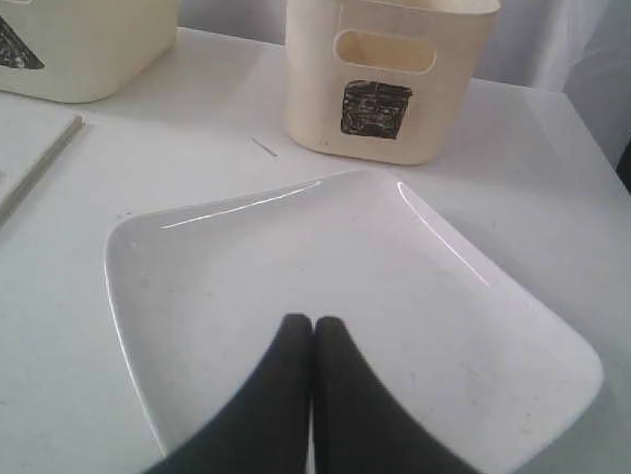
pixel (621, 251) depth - 423 mm
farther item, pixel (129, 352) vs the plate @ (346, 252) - The plate @ (346, 252)
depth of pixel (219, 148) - 470 mm
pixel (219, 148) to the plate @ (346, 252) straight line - 165 mm
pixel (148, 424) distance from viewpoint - 271 mm
